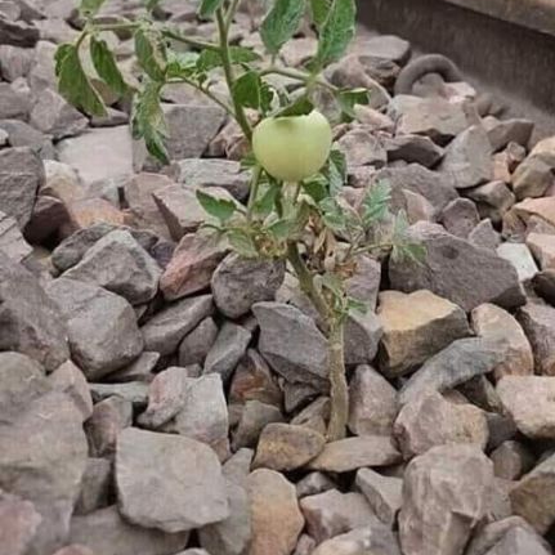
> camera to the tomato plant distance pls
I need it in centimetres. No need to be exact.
78 centimetres
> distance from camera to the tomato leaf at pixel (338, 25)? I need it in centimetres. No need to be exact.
74 centimetres
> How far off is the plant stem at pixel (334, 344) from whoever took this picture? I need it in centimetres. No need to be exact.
84 centimetres
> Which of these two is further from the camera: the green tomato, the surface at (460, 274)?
The surface at (460, 274)
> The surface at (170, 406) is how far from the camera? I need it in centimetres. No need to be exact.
83 centimetres
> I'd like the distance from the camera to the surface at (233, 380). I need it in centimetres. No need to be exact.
91 centimetres
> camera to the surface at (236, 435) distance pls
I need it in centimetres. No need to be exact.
87 centimetres
